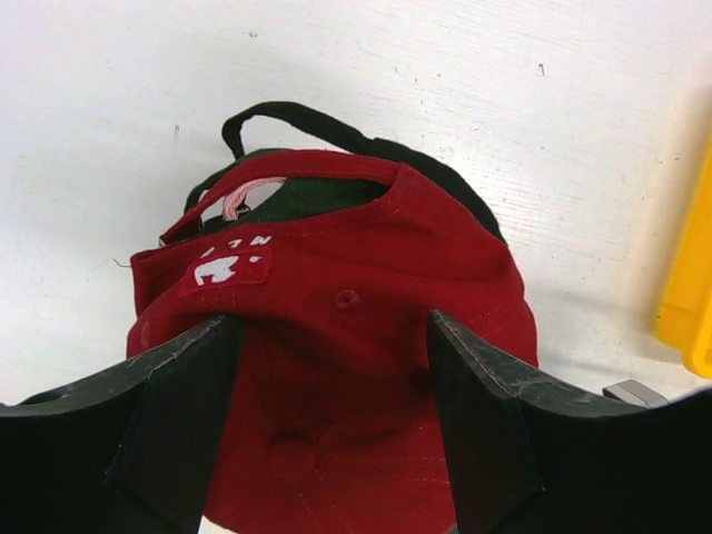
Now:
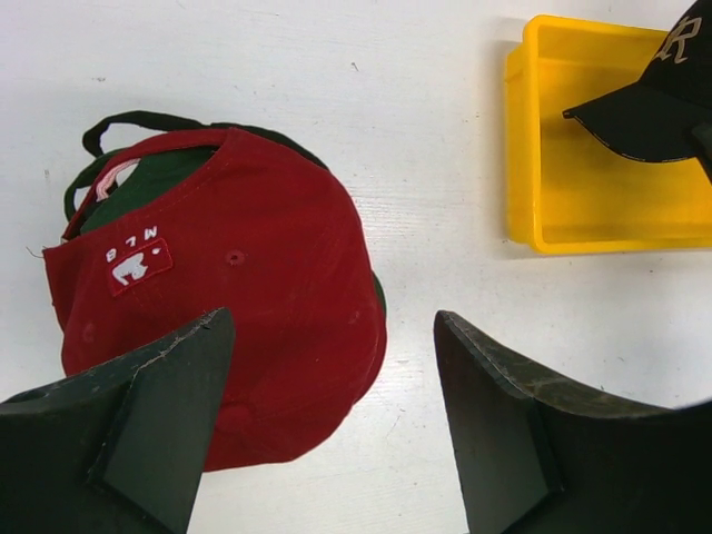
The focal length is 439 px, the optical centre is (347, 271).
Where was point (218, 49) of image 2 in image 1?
[387, 21]
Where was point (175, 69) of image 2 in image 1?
[333, 37]
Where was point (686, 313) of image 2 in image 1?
out of view
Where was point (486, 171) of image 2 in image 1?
[666, 229]
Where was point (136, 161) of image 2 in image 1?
[278, 181]
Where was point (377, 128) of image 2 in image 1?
[547, 149]
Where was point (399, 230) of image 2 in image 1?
[537, 275]
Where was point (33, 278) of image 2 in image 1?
[142, 235]
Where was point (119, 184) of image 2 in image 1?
[251, 205]
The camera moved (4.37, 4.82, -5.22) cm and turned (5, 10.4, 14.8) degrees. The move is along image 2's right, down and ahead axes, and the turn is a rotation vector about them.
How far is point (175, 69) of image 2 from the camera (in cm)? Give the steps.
Same point in image 1: (333, 37)
Lens distortion: small
Without the rotation = (333, 37) rotated by (-5, -10.4, -14.8) degrees = (200, 98)
Parallax in y = 98 - 69 = 29 px
Pixels from centre = 98 - 271 = -173 px
Depth = (focal length * move down - pixels from centre * move ahead) / parallax = (439 * 4.82 - (-173) * (-5.22)) / 29 = (2115.98 - 903.06) / 29 = 1212.92 / 29 = 41.8 cm
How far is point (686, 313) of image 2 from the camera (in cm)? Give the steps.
Same point in image 1: out of view, so can't triangulate
Depth by eye ≈ 58.9 cm
